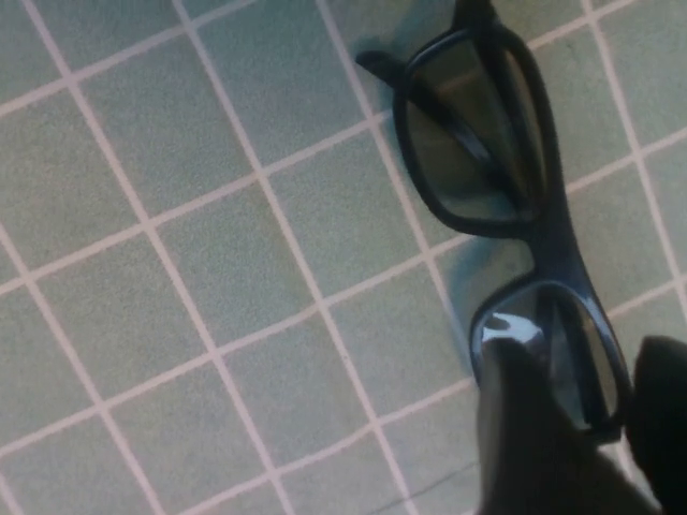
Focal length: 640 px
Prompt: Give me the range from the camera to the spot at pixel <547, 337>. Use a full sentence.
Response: The spot at pixel <547, 337> appears at a camera distance of 0.224 m.

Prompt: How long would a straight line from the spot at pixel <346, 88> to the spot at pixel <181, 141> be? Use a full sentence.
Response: The spot at pixel <181, 141> lies at a distance from the spot at pixel <346, 88> of about 0.054 m.

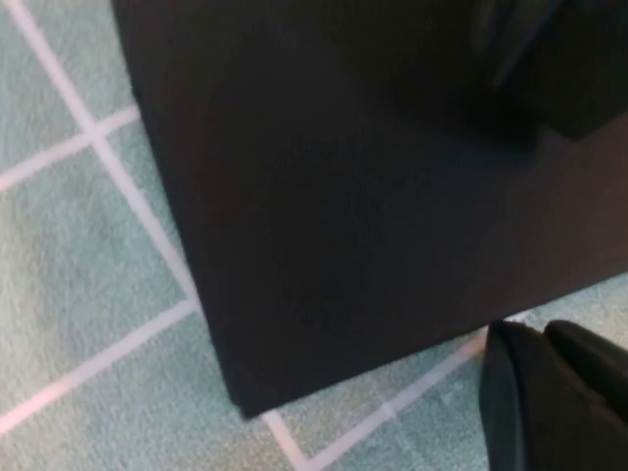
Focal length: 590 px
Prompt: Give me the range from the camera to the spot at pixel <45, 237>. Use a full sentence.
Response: The spot at pixel <45, 237> appears at a camera distance of 0.116 m.

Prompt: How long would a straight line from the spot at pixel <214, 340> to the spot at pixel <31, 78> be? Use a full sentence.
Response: The spot at pixel <31, 78> lies at a distance from the spot at pixel <214, 340> of about 0.065 m.

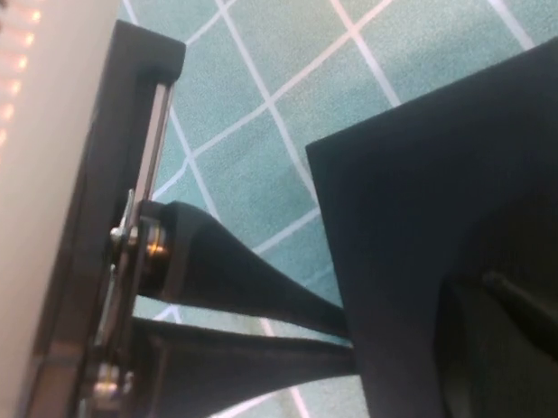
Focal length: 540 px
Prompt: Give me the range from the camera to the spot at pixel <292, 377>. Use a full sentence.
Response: The spot at pixel <292, 377> appears at a camera distance of 0.138 m.

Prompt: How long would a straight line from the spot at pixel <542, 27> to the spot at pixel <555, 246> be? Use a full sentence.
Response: The spot at pixel <555, 246> lies at a distance from the spot at pixel <542, 27> of about 0.073 m.

